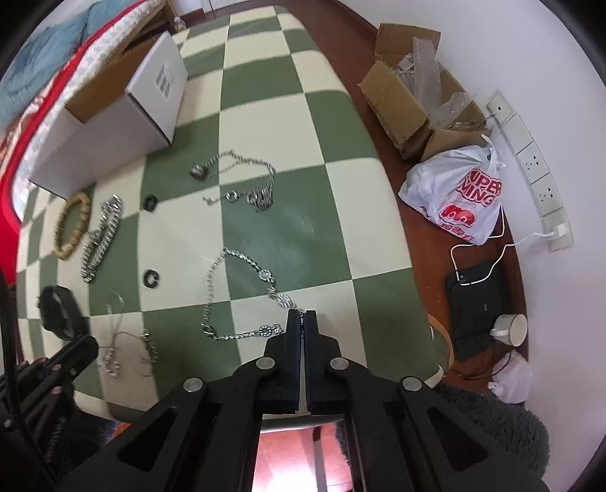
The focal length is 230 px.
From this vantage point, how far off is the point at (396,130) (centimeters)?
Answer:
52.8 cm
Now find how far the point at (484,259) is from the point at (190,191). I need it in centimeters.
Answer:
75.2 cm
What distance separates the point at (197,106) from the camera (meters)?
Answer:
0.173 m
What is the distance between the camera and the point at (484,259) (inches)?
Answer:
21.6 in
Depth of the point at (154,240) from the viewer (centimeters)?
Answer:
14.9 cm
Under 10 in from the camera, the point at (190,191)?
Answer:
Yes
